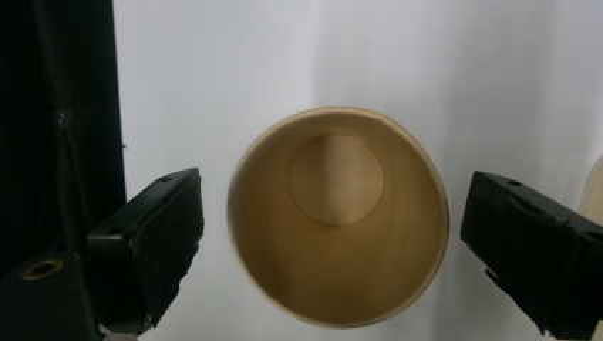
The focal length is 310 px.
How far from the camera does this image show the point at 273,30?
17.2cm

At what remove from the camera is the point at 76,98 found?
181mm

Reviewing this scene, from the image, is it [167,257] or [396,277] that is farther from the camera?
[396,277]

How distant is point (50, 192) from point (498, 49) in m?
0.27

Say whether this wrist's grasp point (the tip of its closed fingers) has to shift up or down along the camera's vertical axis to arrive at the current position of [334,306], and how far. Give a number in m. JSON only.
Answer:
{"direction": "down", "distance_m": 0.044}

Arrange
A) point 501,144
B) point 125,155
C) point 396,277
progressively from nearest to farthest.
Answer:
point 396,277 < point 501,144 < point 125,155

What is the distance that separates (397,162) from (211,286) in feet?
0.48

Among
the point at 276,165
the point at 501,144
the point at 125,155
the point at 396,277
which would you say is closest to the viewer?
the point at 396,277

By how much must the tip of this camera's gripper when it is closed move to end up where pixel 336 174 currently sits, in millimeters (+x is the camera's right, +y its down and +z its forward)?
(11, -4, 65)

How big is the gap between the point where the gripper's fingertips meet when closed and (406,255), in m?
0.04

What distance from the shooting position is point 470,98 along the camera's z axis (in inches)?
6.50

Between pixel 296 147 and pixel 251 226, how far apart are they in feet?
0.19

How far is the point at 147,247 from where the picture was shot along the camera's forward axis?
64 millimetres

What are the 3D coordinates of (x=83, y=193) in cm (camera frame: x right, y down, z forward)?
(-13.7, 1.5, 19.4)

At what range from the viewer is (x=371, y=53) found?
6.61 inches

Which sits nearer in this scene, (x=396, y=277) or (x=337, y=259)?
(x=396, y=277)

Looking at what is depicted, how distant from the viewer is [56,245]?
0.651 feet

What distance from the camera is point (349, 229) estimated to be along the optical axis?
0.17 metres

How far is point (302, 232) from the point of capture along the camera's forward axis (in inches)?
6.42

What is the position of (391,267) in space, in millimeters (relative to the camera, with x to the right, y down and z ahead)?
(36, 38, 121)

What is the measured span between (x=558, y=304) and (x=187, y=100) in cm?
18.5

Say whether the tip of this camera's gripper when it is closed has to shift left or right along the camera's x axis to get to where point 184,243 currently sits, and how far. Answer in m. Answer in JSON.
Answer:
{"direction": "left", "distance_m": 0.039}

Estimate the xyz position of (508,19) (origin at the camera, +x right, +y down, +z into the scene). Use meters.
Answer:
(0.106, -0.077, 0.157)

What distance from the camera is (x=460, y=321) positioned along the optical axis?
185mm

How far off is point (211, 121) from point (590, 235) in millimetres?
172

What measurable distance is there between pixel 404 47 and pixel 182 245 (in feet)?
0.49

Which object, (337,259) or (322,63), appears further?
(322,63)
